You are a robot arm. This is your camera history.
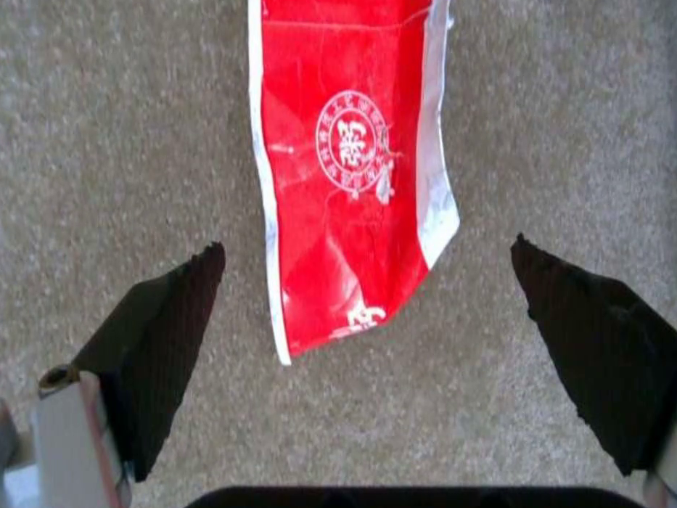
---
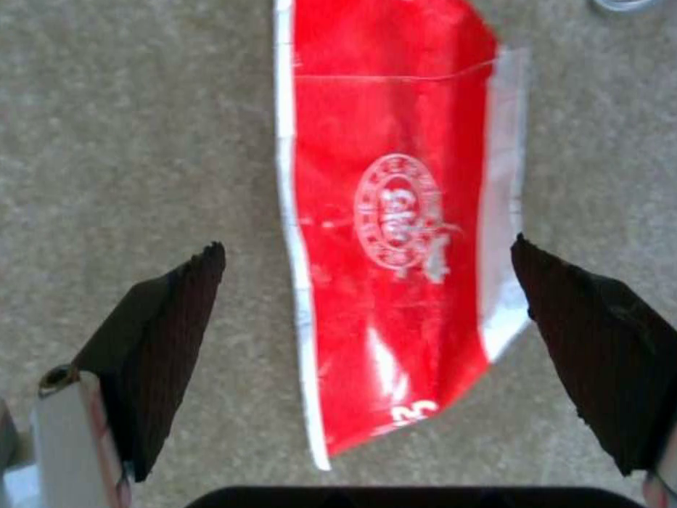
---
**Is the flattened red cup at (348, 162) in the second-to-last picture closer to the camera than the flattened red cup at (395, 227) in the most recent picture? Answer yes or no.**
no

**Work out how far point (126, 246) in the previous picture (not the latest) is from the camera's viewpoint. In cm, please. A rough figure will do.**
17 cm

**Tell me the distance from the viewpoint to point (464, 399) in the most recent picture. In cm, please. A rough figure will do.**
20 cm

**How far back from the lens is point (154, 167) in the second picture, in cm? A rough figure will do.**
15 cm

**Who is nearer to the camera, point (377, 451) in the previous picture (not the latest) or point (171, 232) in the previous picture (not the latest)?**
point (171, 232) in the previous picture (not the latest)

